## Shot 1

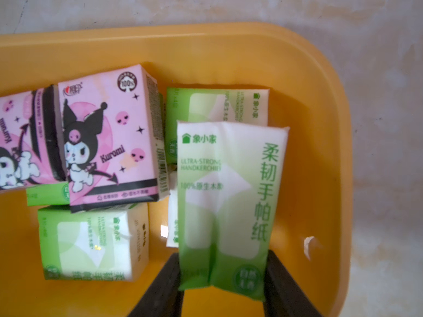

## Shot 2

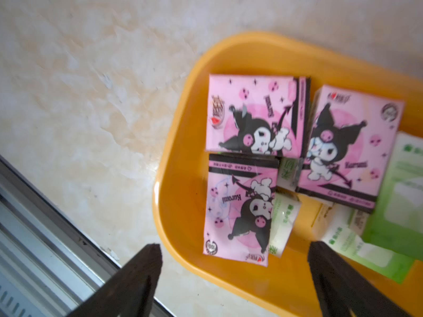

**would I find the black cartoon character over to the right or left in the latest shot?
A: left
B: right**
B

